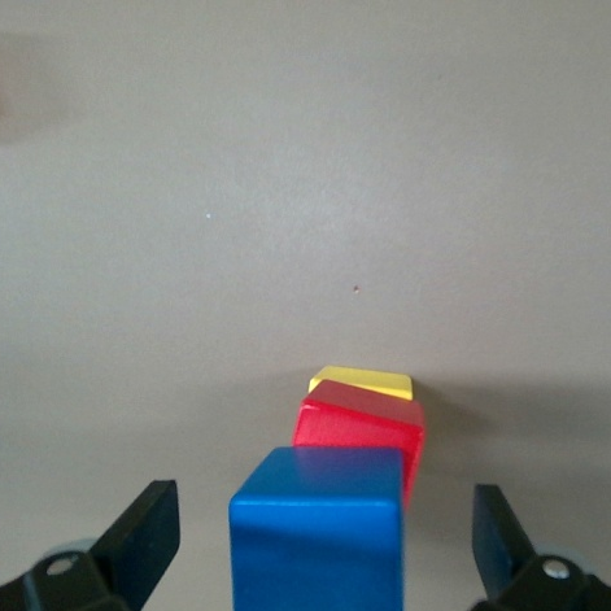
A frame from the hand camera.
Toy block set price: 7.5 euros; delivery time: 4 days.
- Calculate the tool-frame translation, excluding approach, that aligns the gripper with the yellow block near (359, 382). Answer in centimeters. Return JSON. Positive means right and down.
- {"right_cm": 0.9, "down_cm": -1.5}
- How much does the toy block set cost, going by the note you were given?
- The toy block set costs 7.5 euros.
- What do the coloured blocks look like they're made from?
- They look like painted wood, though smooth plastic is possible.
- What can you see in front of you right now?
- I see several brightly coloured blocks lined up or stacked on a plain pale surface, with the two black fingers of a gripper on either side.
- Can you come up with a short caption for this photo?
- Colourful blocks between gripper fingers
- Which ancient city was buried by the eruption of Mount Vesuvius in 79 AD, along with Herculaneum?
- Pompeii
